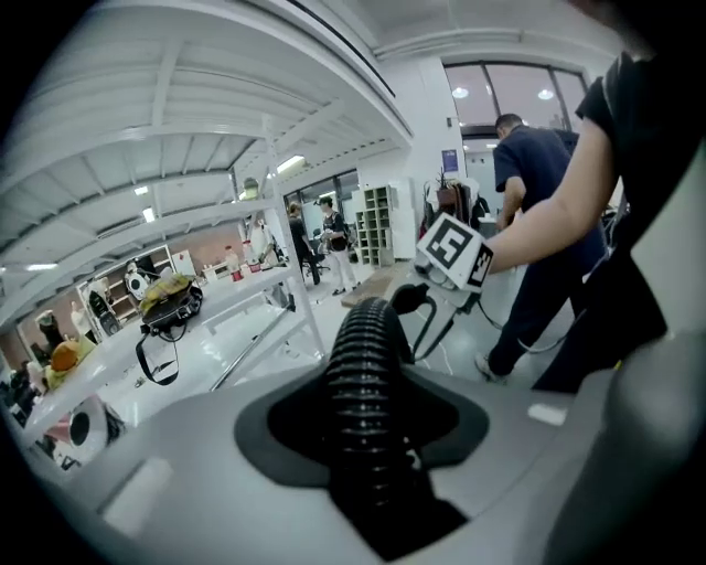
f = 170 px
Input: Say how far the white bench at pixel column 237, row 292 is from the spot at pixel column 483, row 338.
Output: 1.67 m
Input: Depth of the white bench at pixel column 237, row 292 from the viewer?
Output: 0.71 m
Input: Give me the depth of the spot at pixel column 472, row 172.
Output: 2.58 m
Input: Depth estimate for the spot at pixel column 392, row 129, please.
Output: 2.02 m
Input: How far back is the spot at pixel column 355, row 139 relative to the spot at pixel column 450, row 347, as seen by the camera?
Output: 1.66 m
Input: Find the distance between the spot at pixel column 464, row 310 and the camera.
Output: 0.21 m
